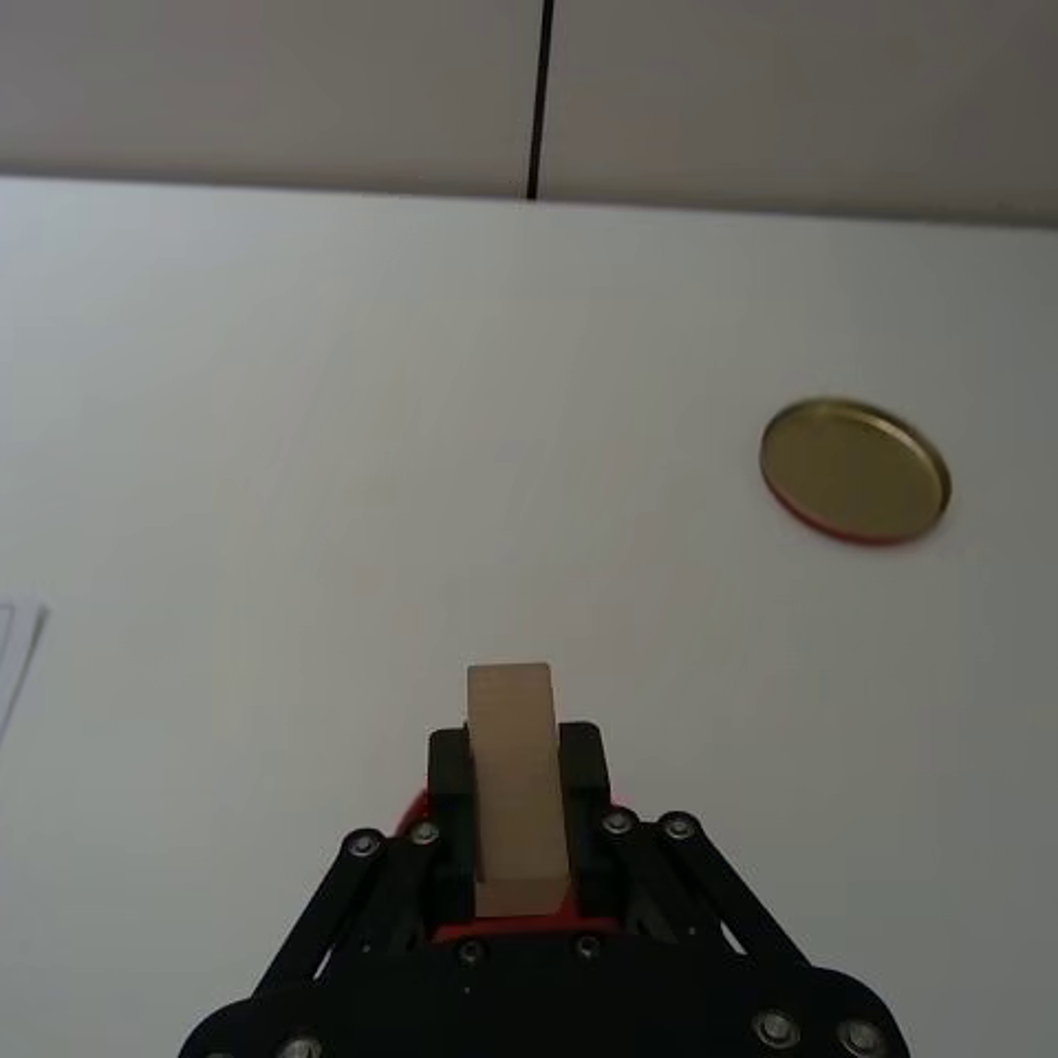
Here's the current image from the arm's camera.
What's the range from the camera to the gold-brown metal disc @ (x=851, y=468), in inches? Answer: 11.4 in.
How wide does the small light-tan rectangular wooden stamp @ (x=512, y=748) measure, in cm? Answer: 1.5 cm.
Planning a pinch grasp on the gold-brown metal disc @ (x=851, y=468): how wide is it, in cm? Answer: 6.3 cm.
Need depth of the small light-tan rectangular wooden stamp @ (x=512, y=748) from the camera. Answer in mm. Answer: 163 mm.
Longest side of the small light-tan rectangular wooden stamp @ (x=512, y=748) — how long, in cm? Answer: 4.6 cm.
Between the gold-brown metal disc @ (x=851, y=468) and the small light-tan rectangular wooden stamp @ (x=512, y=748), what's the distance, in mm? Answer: 182 mm.
